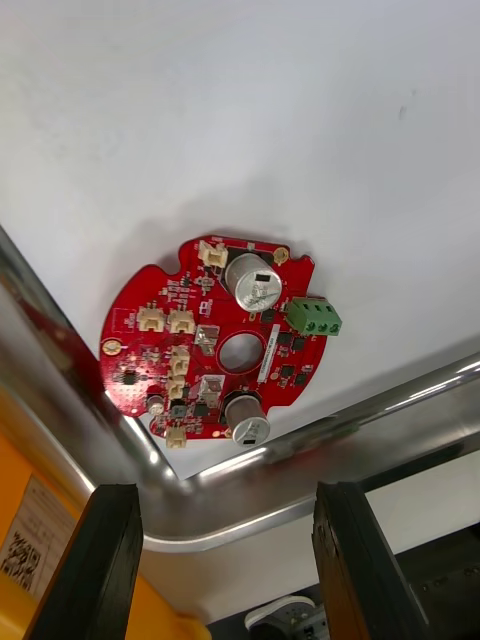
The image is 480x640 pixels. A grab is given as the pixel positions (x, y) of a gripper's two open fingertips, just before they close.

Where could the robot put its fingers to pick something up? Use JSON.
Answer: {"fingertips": [[222, 321], [252, 219]]}

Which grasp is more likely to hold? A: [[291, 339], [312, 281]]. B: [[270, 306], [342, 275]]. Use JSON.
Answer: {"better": "A", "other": "slips"}

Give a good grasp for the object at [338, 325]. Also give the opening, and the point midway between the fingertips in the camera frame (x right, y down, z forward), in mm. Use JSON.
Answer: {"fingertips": [[302, 348], [318, 273]], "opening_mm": 33, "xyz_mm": [31, 1, 152]}

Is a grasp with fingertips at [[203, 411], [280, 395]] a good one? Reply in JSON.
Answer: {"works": true}

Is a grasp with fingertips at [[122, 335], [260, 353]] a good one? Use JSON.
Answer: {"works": false, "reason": "misses"}

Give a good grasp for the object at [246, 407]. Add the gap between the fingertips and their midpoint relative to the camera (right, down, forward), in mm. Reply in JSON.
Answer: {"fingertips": [[201, 429], [284, 392]], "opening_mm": 38, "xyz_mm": [5, 42, 166]}

